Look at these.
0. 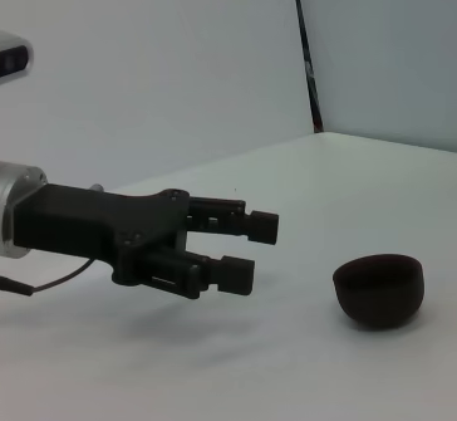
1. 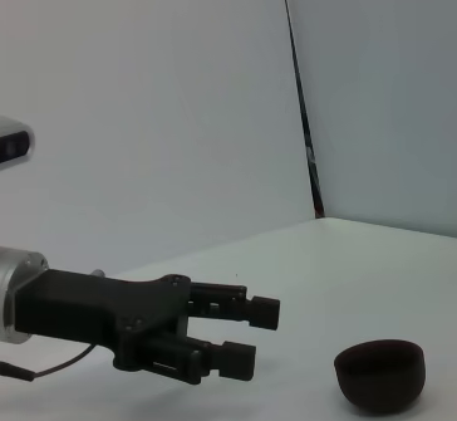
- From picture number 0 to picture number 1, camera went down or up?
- up
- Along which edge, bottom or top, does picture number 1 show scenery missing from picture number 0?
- top
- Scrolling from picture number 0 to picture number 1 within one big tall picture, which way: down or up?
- up
